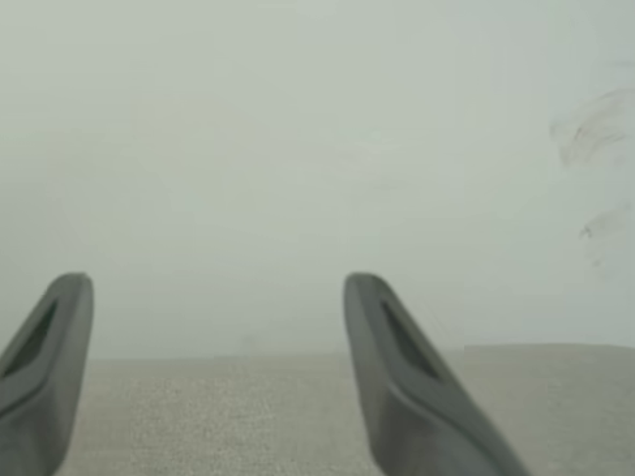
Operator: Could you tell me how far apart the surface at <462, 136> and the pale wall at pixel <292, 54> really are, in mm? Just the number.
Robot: 168
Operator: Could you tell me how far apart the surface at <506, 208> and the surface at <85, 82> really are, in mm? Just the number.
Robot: 398
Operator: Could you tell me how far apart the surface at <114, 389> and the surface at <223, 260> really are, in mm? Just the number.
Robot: 231
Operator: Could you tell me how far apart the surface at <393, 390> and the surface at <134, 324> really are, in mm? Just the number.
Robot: 568
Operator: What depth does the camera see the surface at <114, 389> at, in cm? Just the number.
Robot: 39.1
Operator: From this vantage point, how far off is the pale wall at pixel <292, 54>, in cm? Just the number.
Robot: 55.1
